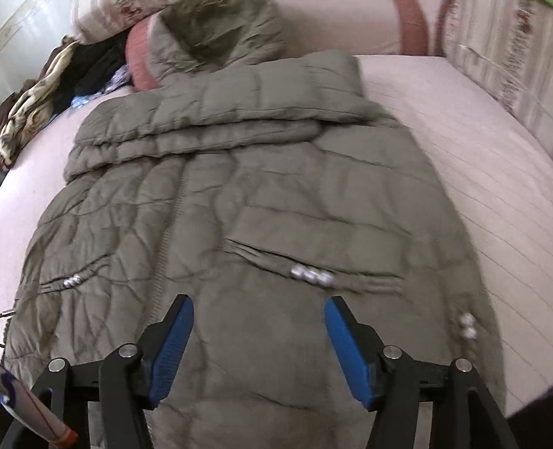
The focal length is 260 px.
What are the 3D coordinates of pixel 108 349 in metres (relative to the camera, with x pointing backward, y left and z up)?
(-0.158, 0.133, -0.100)

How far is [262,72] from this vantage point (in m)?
0.30

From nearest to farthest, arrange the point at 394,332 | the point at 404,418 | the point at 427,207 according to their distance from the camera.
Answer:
the point at 404,418 → the point at 394,332 → the point at 427,207

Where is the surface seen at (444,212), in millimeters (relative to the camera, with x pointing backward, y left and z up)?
(-180, -138, 11)

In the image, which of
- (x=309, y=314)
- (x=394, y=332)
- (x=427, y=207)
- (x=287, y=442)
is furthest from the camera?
(x=427, y=207)

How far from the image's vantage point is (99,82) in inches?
22.12

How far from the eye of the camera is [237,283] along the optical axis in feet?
0.59

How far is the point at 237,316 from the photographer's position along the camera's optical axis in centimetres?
16.4

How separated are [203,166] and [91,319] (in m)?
0.20

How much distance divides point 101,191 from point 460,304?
392 millimetres

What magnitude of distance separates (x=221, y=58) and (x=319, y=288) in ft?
1.70

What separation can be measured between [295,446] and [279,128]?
296mm

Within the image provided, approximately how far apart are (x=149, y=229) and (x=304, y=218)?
5.80 inches

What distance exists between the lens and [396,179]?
8.34 inches

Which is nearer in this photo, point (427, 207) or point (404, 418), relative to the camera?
point (404, 418)

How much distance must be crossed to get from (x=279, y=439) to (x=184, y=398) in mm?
67

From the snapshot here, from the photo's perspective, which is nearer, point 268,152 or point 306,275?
point 306,275

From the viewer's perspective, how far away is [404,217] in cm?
19.8

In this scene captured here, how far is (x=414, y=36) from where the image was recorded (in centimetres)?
47.2

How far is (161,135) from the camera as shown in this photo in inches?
11.58

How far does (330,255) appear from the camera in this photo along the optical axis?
189mm

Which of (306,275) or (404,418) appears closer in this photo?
(404,418)

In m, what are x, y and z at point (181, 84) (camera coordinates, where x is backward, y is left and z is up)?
(-0.333, 0.139, 0.213)
